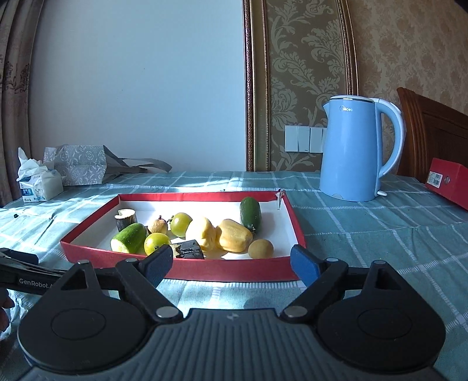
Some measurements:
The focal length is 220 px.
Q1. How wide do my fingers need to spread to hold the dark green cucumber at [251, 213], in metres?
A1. My estimate is 0.030 m.

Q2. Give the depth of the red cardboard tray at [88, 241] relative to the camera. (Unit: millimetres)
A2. Around 279 mm.

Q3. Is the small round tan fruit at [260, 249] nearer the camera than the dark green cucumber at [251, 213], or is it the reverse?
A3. I'd say the small round tan fruit.

